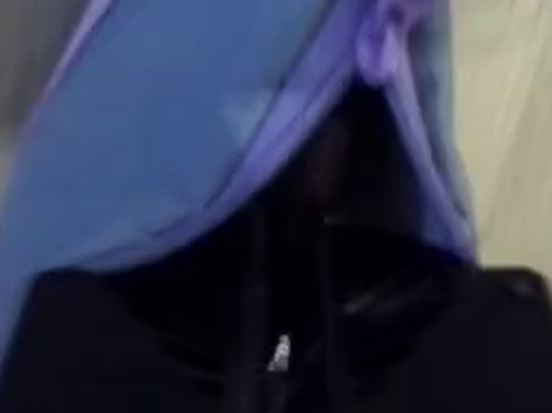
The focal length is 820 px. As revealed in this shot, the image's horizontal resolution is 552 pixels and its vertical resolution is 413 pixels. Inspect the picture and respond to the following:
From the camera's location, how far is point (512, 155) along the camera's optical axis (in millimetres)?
281

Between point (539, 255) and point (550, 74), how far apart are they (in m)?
0.067

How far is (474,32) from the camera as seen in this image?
10.33 inches

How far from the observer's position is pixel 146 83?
0.183 meters

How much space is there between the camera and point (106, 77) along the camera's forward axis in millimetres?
190

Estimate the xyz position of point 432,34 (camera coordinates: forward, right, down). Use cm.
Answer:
(17.2, 3.3, -3.7)

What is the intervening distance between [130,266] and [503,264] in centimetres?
16.7

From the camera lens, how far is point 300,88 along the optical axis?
169 mm

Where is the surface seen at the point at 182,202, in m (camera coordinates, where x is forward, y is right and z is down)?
(0.172, -0.020, -0.001)

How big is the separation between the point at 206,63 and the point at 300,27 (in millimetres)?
22

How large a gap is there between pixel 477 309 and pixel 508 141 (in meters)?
0.135

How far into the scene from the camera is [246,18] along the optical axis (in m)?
0.174

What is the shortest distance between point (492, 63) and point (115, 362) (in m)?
0.174

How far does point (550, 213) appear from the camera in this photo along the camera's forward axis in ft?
0.965

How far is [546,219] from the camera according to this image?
294 millimetres

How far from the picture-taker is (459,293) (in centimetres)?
16.3

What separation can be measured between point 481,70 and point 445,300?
0.414ft

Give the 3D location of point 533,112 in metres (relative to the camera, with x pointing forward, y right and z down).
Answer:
(0.278, 0.088, -0.032)
